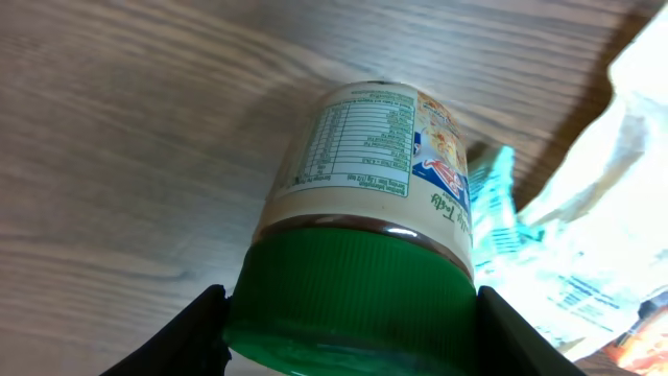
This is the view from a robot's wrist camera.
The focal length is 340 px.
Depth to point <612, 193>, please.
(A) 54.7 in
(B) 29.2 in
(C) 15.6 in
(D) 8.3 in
D
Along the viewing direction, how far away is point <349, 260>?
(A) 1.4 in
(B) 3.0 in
B
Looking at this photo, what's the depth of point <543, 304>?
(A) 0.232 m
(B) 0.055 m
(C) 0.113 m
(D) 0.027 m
A
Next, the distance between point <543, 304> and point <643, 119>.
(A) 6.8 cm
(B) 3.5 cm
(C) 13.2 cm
C
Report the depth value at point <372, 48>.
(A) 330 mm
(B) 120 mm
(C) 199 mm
C
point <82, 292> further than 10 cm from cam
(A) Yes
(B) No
A
